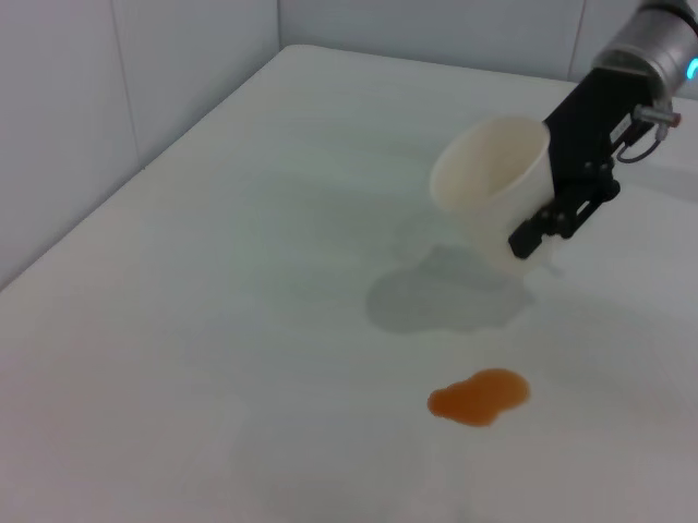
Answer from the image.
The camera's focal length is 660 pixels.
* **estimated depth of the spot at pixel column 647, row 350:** 467 millimetres
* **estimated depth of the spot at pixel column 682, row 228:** 595 millimetres
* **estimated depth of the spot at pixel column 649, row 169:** 681 millimetres
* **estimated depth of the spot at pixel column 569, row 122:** 418 millimetres
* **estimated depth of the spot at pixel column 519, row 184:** 383 millimetres
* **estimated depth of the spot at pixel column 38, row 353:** 440 millimetres
